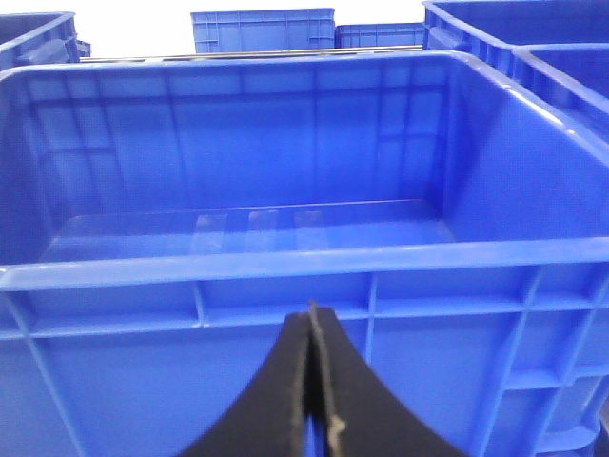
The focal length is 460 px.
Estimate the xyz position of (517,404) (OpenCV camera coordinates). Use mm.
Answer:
(99, 87, 222)

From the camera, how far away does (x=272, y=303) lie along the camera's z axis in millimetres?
180

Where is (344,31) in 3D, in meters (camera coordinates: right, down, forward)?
(0.112, -0.569, 1.427)

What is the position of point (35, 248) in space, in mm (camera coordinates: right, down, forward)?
(-248, 26, 429)

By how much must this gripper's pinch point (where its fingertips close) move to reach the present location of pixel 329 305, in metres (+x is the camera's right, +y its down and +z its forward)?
(0.008, 0.002, 0.064)

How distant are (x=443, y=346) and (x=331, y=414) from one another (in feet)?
0.458

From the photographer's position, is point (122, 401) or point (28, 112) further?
point (28, 112)

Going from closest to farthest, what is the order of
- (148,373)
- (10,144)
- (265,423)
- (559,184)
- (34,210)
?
(265,423), (148,373), (559,184), (10,144), (34,210)

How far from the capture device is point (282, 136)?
1.509 feet

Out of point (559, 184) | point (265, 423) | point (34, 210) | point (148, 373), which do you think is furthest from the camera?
point (34, 210)

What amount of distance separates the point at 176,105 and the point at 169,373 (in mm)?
301

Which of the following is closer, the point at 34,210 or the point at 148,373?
the point at 148,373

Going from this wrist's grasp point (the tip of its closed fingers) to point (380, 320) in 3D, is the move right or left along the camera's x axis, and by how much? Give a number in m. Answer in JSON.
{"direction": "right", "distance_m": 0.028}

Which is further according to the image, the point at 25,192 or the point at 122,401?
the point at 25,192

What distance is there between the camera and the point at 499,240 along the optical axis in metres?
0.356

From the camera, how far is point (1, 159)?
0.386m

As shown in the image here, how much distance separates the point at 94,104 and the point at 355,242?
0.275 m

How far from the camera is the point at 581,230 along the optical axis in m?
0.255

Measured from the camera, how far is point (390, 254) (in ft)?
0.556

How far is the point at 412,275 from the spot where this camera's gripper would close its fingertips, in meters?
0.069

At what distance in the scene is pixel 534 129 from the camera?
30.4 centimetres

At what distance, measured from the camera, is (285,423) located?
0.070m

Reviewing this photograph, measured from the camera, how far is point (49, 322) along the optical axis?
176 millimetres

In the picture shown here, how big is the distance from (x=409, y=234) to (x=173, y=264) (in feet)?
1.073

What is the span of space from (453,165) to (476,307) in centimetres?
28.8

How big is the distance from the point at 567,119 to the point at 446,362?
0.566ft

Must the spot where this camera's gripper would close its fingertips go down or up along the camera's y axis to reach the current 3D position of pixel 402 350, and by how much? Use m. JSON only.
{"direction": "down", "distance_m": 0.024}
